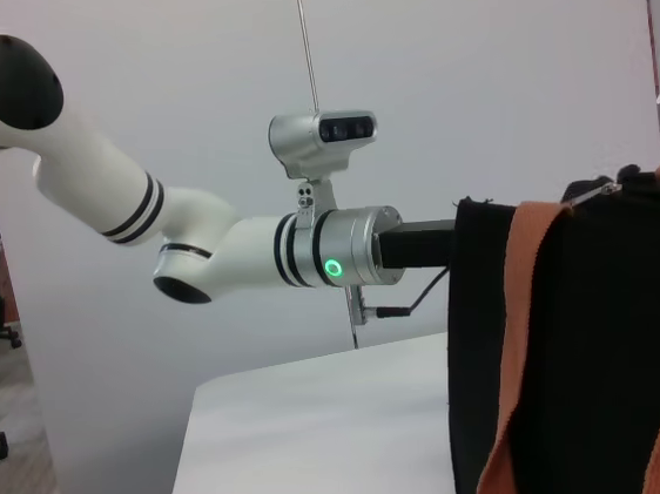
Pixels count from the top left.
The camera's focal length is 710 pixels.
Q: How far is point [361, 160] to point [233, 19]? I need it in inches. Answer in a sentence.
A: From point [361, 160] to point [233, 19] it is 8.6in.
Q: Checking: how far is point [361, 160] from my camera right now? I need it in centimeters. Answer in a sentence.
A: In this image, the depth of point [361, 160] is roughly 84.6cm.
